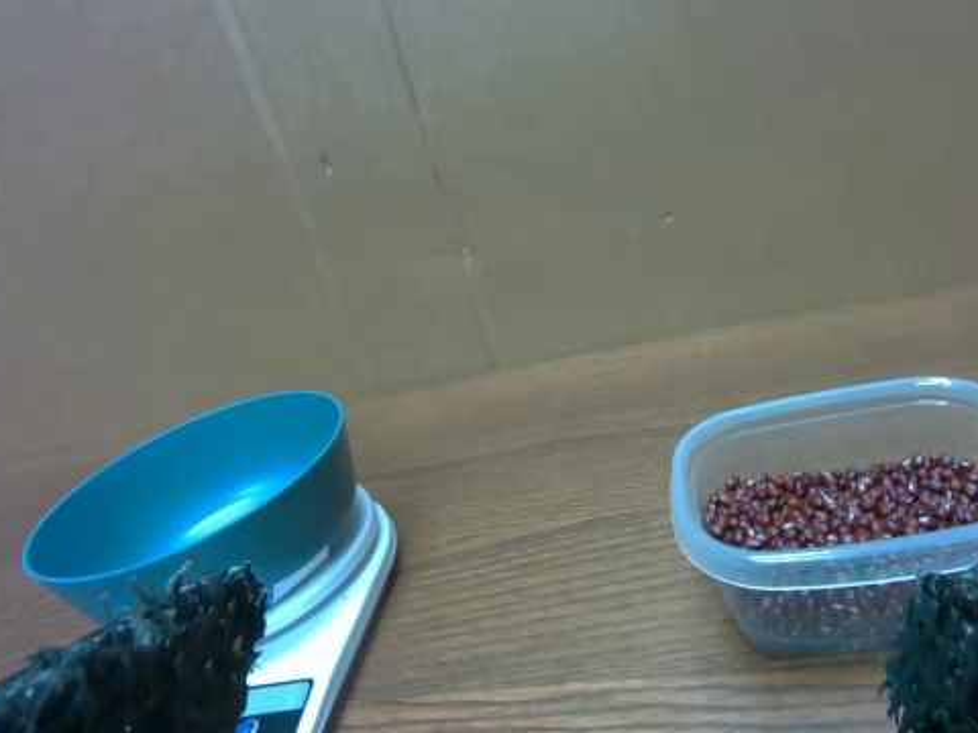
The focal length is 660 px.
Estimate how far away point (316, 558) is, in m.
0.351
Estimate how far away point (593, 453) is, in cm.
47.8
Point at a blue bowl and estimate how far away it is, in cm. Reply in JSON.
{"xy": [229, 495], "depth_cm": 43.4}
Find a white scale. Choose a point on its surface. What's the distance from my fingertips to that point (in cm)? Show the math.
Where the fingertips would meet: at (586, 606), depth ≈ 9.5 cm
White scale: at (329, 597), depth ≈ 35.8 cm
Forward = object depth - fingertip depth = 35.8 - 9.5 = 26.3 cm
Right of the fingertips ≈ -14.0 cm
Down from the fingertips ≈ 9.2 cm
Total distance = √(forward² + right² + down²) = √(26.3² + (-14.0)² + 9.2²) = 31.2 cm
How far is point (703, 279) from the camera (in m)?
0.598
